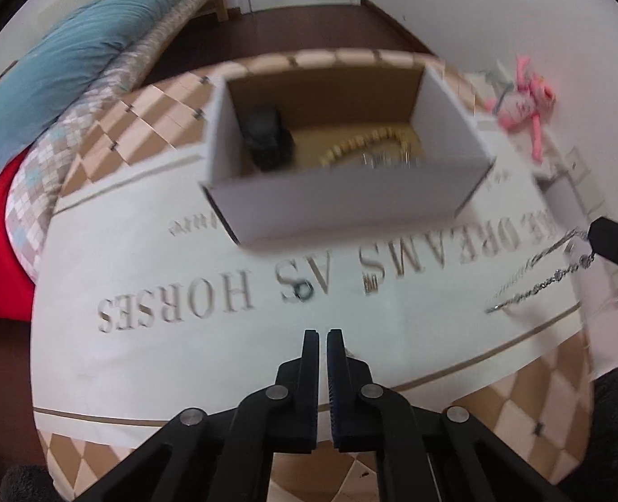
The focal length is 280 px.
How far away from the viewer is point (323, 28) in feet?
4.186

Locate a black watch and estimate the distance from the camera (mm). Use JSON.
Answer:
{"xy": [269, 140], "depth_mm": 172}

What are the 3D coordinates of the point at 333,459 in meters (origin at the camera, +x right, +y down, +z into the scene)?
(0.014, 0.131, 0.137)

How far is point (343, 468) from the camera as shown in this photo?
0.134m

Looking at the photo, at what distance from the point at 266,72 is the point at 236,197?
11.8cm

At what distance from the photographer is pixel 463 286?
18.0 centimetres

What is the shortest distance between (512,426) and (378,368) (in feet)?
0.409

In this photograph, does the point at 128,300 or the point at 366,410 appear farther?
the point at 128,300

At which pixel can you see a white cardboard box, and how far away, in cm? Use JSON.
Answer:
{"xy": [341, 203], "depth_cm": 17.0}

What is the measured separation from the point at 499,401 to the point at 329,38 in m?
1.668

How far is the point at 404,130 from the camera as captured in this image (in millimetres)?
242

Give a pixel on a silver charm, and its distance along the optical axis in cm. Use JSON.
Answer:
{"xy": [370, 284], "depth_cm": 18.4}

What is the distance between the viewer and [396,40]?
1.207 m

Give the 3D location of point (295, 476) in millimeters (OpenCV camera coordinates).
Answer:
(-10, 143, 133)

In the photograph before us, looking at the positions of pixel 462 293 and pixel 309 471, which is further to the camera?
pixel 462 293

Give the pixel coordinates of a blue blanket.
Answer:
(71, 59)

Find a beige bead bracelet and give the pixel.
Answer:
[363, 142]

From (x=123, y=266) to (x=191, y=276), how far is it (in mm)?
72

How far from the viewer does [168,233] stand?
20.7cm

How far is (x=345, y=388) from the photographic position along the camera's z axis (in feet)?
0.256

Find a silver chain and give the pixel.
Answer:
(539,282)

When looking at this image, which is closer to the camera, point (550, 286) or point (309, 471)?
point (309, 471)

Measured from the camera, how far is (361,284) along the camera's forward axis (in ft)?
0.605
